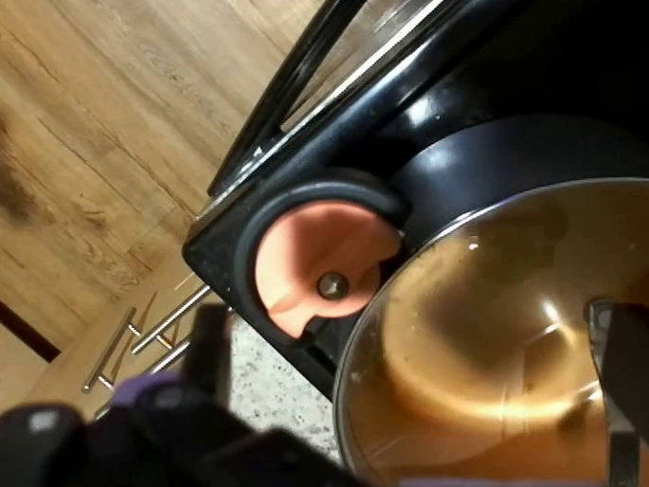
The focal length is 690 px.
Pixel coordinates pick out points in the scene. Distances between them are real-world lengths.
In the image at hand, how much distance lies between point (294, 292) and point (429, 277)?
18.6 centimetres

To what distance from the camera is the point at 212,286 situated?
18.19 inches

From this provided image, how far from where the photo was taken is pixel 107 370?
0.85 m

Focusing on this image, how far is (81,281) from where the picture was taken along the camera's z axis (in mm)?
1530

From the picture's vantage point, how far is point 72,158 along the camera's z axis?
1412 millimetres

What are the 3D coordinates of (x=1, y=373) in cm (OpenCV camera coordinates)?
(-64.6, 26.1, 135.3)

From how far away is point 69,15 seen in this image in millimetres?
1295

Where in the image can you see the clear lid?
(531, 308)

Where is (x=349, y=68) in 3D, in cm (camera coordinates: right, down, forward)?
(1.6, -11.4, 45.6)

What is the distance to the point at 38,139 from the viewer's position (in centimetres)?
139.8

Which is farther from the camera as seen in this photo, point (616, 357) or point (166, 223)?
point (166, 223)

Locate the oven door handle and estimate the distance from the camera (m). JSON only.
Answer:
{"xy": [327, 28], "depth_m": 0.469}

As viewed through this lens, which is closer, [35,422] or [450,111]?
[35,422]

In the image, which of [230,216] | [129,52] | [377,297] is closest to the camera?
[377,297]

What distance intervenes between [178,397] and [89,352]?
1117 millimetres

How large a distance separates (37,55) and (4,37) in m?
0.07

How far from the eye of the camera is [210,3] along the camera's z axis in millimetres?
1277

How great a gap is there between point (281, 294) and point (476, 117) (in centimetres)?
19.4

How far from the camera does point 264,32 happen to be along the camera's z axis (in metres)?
1.30
